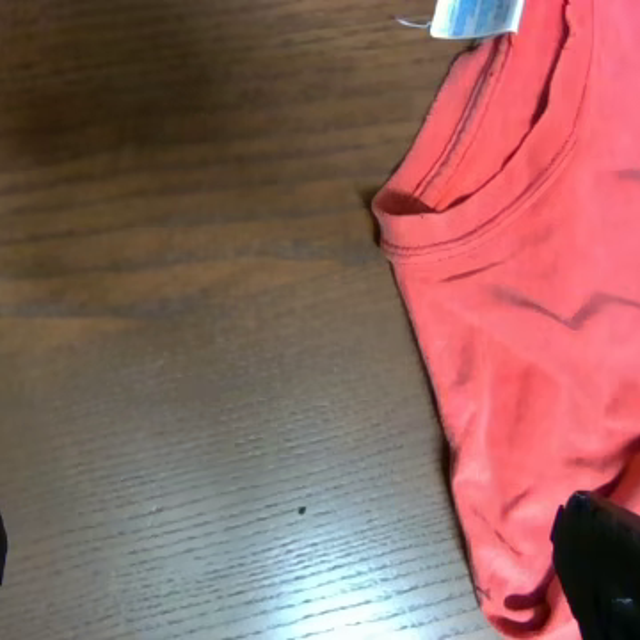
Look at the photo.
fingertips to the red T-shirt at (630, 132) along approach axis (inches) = 8
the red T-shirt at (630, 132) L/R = right
